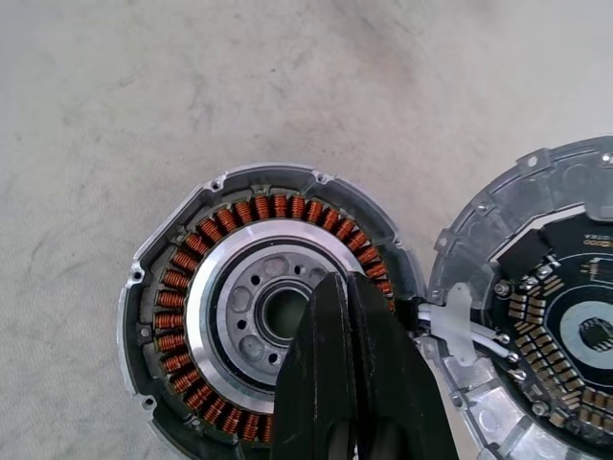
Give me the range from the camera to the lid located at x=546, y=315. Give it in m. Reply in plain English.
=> The camera is separated from the lid located at x=546, y=315 by 0.084 m.
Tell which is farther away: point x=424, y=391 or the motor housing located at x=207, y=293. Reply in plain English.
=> Comparing point x=424, y=391 with the motor housing located at x=207, y=293, the object at greater depth is the motor housing located at x=207, y=293.
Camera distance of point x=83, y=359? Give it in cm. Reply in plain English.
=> Point x=83, y=359 appears at a camera distance of 10.1 cm.
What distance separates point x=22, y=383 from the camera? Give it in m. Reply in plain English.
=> Along the camera's viewing axis, point x=22, y=383 is 0.095 m out.
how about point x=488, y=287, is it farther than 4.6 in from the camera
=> Nope
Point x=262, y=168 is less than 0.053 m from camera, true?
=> Nope
